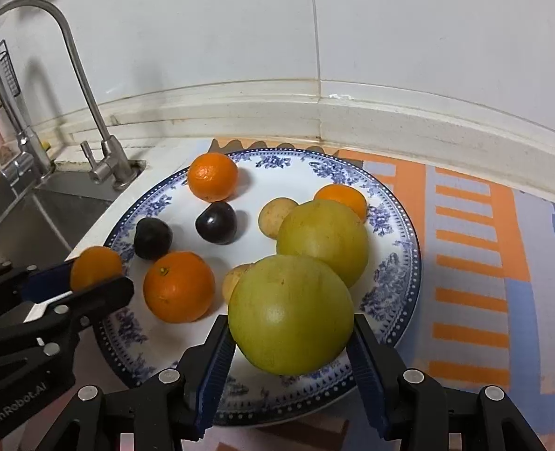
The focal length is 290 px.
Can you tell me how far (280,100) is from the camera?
0.266m

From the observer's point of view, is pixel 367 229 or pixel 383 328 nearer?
pixel 383 328

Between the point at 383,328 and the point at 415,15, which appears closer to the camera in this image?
the point at 383,328

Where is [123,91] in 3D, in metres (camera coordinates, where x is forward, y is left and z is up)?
(0.336, 0.219, 0.193)

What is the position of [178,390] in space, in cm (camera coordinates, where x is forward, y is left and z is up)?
(6.9, 2.9, -4.6)

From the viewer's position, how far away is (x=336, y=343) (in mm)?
87

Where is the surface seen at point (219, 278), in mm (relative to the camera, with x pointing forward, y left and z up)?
(172, 36, -32)

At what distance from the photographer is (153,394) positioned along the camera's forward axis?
0.209 ft

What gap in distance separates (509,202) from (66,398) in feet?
1.169

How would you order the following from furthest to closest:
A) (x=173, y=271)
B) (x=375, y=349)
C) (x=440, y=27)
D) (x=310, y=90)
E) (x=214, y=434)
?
(x=310, y=90), (x=440, y=27), (x=173, y=271), (x=214, y=434), (x=375, y=349)

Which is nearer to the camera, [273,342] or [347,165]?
[273,342]

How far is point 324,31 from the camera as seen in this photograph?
0.212 metres

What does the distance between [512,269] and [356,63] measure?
21.1 centimetres

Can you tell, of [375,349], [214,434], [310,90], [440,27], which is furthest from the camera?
[310,90]

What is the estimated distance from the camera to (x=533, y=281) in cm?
13.5

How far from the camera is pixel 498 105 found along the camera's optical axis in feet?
0.617

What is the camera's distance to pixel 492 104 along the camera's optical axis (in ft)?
0.628

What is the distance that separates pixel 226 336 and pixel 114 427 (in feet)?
0.173

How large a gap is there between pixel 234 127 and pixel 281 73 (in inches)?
3.20

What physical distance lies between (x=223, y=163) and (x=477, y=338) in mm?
202

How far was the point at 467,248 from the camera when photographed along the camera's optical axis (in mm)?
164

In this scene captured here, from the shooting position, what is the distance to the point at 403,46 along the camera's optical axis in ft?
0.638

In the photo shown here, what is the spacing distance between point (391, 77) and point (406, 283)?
0.186 m
